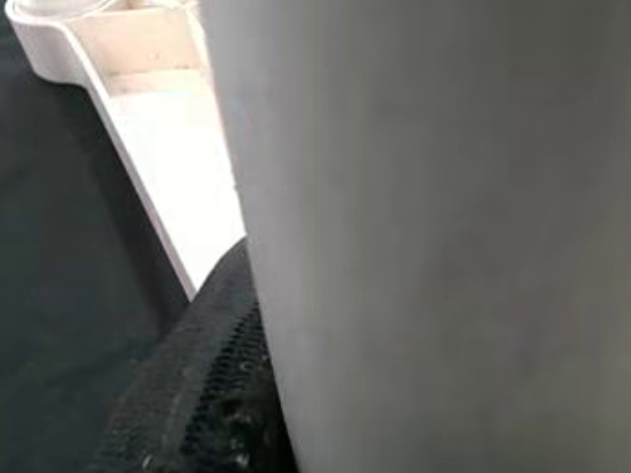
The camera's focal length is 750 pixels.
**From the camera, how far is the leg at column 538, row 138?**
4.3 cm

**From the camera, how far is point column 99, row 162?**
34.1 cm

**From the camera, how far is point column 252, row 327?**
7.0 cm

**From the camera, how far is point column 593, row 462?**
5.4 cm

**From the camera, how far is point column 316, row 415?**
5.8 cm

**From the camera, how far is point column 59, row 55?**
36.1 cm

